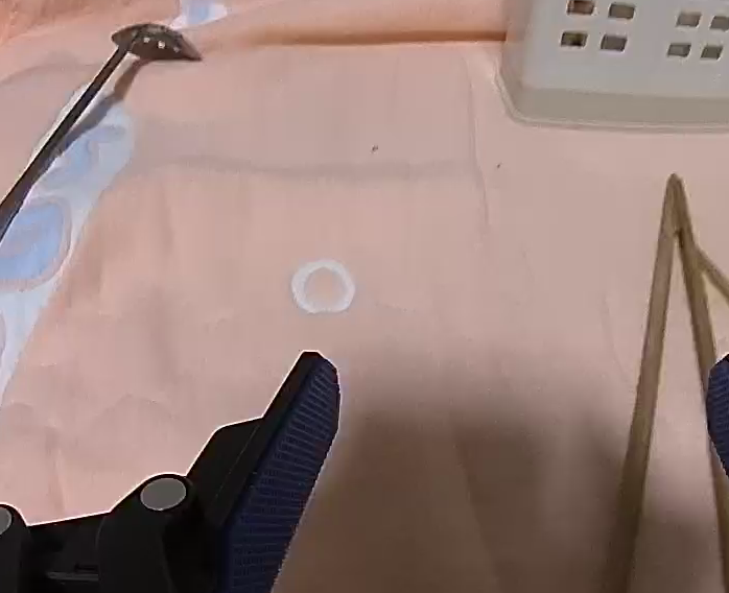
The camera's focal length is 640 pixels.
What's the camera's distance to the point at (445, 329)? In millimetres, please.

roughly 246 mm

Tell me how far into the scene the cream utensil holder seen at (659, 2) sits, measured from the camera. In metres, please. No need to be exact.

roughly 0.28 m

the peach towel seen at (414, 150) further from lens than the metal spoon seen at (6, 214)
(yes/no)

yes

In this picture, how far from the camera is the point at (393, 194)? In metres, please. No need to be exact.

roughly 0.30 m

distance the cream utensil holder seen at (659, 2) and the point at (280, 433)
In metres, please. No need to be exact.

roughly 0.30 m

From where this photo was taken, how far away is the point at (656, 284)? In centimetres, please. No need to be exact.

roughly 26 cm

